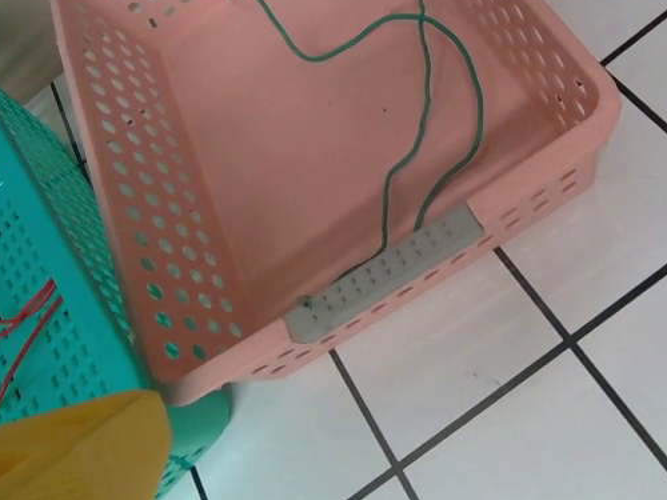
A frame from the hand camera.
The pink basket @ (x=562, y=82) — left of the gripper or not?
no

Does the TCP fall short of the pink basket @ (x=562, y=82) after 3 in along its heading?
yes

